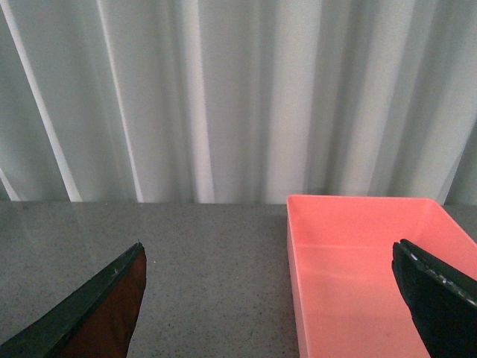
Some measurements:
Figure out the three-component gripper-frame offset to the pink bin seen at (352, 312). I need it in inches. Round it. Return JSON. Use signs: + is right and up and forward.
Answer: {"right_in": 6, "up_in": -12, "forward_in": 8}
